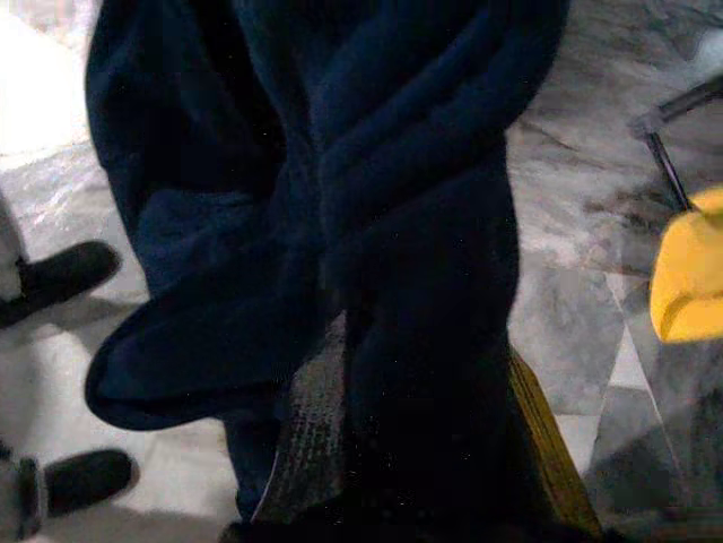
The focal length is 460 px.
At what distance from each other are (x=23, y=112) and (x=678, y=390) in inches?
50.74

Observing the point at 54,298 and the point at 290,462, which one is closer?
the point at 290,462

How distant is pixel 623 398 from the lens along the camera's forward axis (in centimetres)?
88.2

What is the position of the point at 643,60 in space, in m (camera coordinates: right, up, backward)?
(0.759, 0.551, -1.227)

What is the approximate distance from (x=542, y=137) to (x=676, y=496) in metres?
0.760

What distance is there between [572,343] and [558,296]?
0.093 metres

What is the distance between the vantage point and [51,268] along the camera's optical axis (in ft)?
2.134

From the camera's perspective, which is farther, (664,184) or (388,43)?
(664,184)

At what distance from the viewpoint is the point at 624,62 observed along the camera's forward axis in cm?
120.2

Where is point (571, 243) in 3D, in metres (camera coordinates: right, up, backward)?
(0.442, 0.047, -0.961)

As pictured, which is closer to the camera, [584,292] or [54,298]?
[54,298]

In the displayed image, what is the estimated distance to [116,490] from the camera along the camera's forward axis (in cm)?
61.7

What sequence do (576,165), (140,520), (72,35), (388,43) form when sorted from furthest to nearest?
(576,165) → (72,35) → (140,520) → (388,43)

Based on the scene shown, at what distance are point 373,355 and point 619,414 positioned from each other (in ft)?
3.224

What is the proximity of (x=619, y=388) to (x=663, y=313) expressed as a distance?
0.713ft

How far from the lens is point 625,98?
115.7 centimetres

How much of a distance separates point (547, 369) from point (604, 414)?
14.2 centimetres

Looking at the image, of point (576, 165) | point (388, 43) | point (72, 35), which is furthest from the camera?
point (576, 165)

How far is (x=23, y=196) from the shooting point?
690 millimetres

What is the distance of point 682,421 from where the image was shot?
0.905 m

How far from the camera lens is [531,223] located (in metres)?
0.948

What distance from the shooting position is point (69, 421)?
62.5 cm

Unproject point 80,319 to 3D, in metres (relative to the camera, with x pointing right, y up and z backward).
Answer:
(-0.404, -0.077, -0.663)
